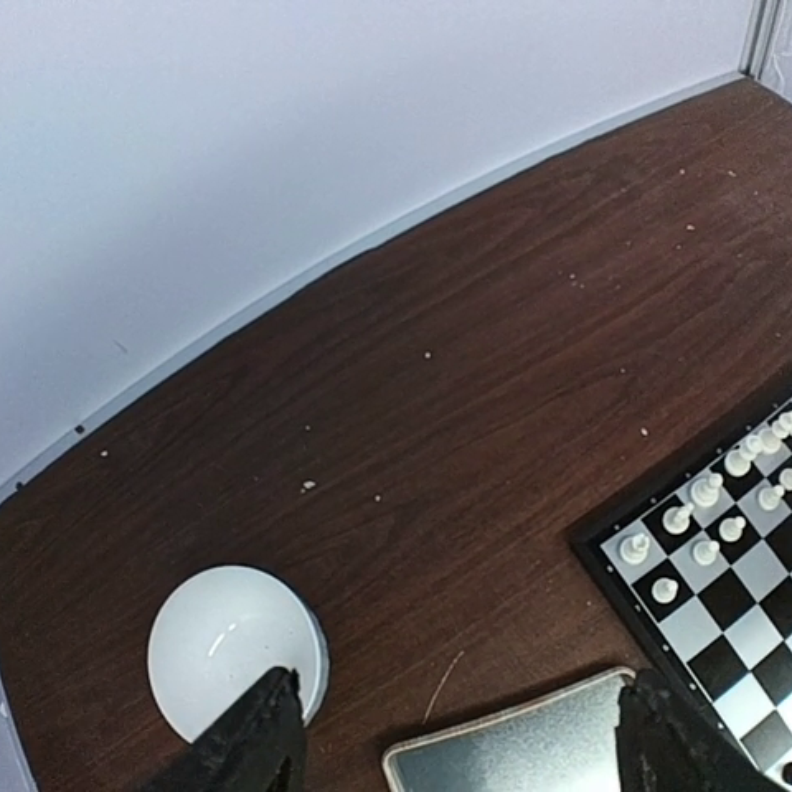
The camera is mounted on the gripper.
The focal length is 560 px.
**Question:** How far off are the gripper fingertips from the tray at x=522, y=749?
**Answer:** 267 millimetres

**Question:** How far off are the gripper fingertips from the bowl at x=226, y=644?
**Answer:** 300 millimetres

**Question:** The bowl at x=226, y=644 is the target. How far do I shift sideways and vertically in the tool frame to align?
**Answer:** 156 millimetres left, then 191 millimetres down

